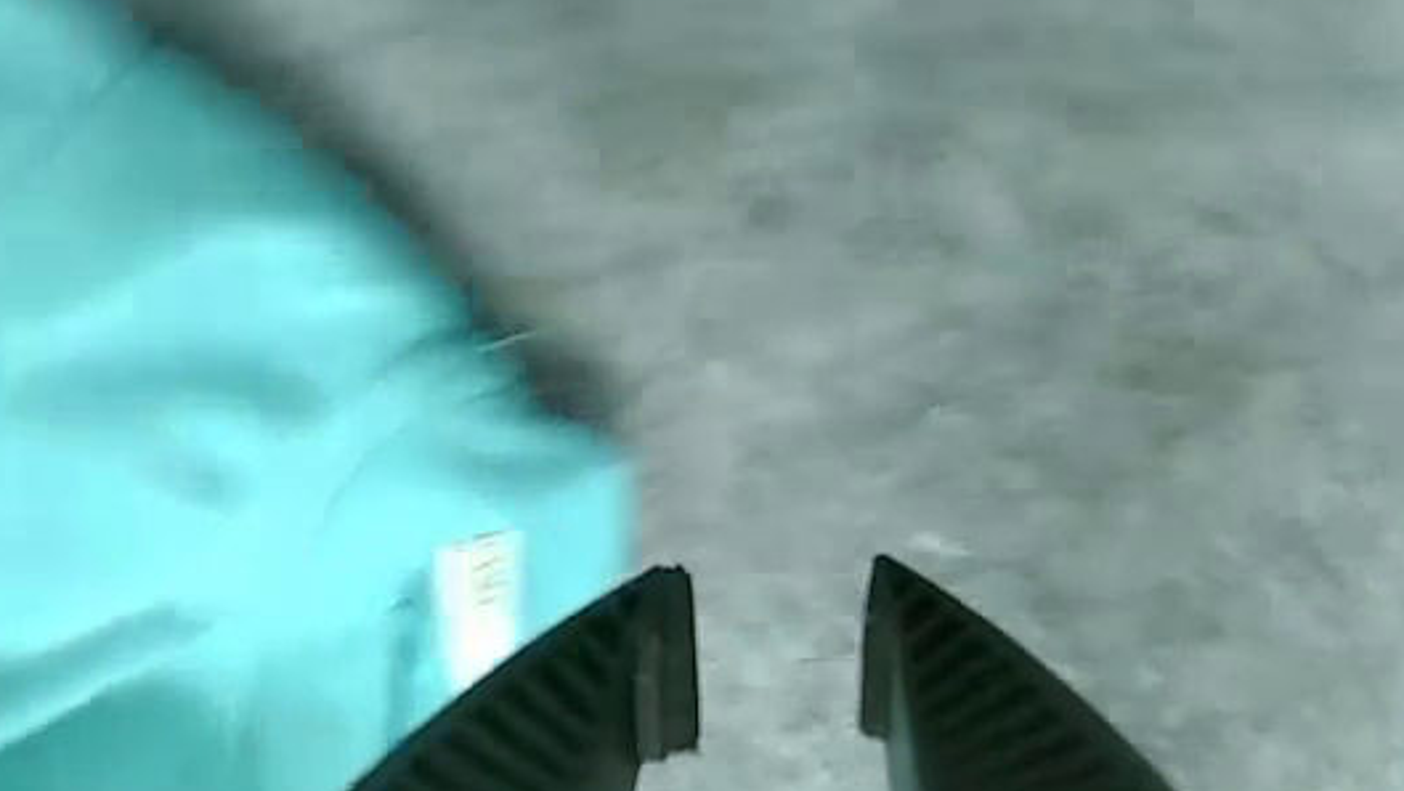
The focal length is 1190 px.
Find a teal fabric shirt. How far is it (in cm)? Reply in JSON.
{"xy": [218, 415], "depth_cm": 13.7}
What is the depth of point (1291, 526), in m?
0.184
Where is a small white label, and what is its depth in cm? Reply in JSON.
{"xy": [479, 574], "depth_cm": 16.7}
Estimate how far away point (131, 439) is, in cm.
13.6
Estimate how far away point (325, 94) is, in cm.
14.7
